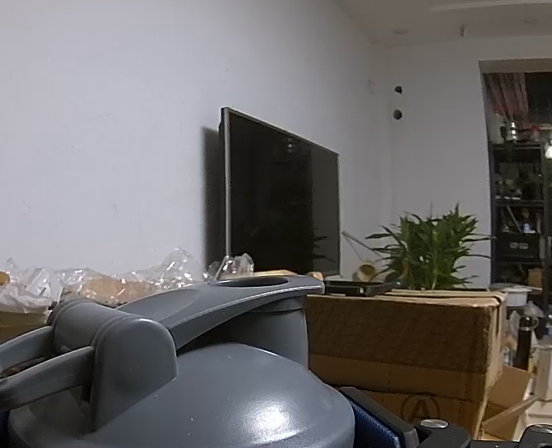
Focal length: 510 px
Input: Need the farther of point x=266, y=263 and point x=161, y=259 from the camera. Reply in plain English.
Output: Of point x=266, y=263 and point x=161, y=259, the one farther from the camera is point x=266, y=263.
Input: Estimate the distance between the camera and point x=192, y=226. Reply in plain English.
Output: Point x=192, y=226 lies at roughly 1.55 m from the camera.
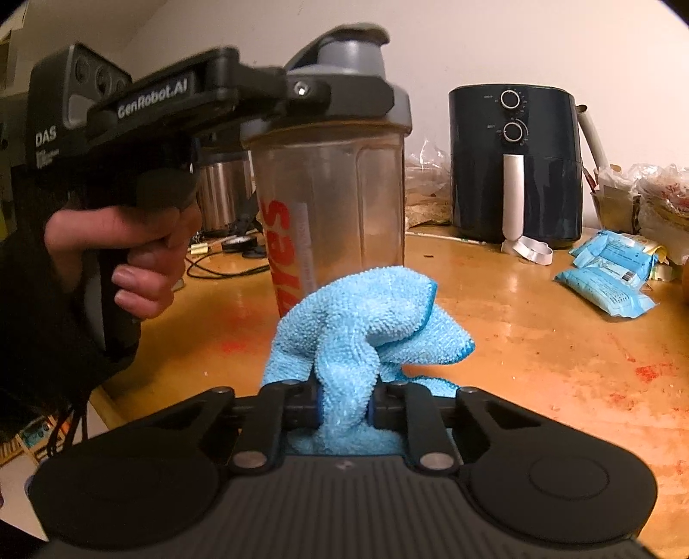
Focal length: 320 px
Input: Need the farther of point x=554, y=324 and point x=155, y=287 from the camera. Reply in plain English.
Output: Of point x=554, y=324 and point x=155, y=287, the one farther from the camera is point x=554, y=324.
Input: Estimate the distance between the camera and point x=234, y=296. Reply in plain English.
Output: Point x=234, y=296 lies at roughly 0.37 m from the camera.
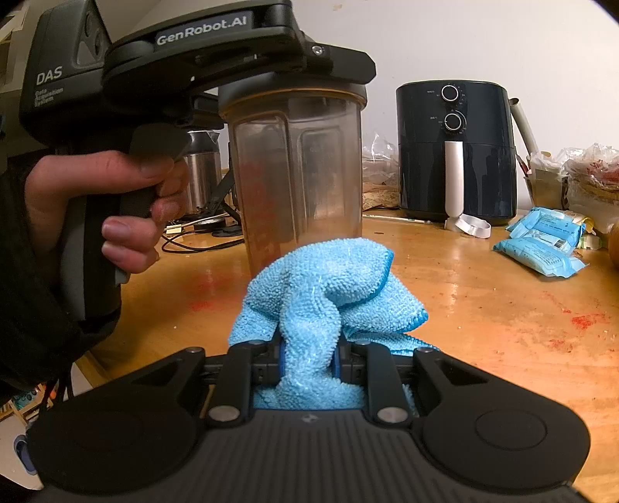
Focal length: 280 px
Input: Need the farther of point x=211, y=166 and point x=471, y=392 from the camera. Reply in plain English.
Output: Of point x=211, y=166 and point x=471, y=392, the one farther from the camera is point x=211, y=166.
Input: Estimate the distance between the camera and point x=344, y=38. Reply in plain English.
Output: Point x=344, y=38 lies at roughly 0.85 m from the camera.
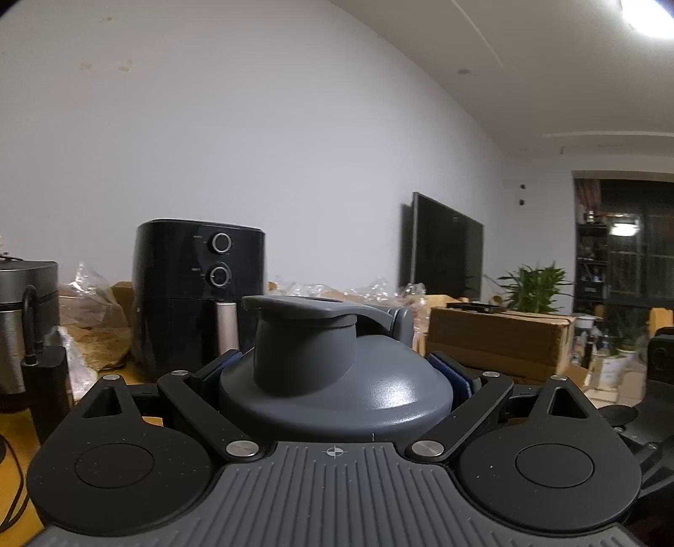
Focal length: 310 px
Input: Need the farther of point x=575, y=439 and point x=332, y=123 from the camera. Reply in plain English.
Output: Of point x=575, y=439 and point x=332, y=123, the one farther from the camera is point x=332, y=123.
Input: Estimate the distance between the camera and point x=432, y=126. Reply in plain English.
Output: Point x=432, y=126 lies at roughly 1.73 m from the camera.
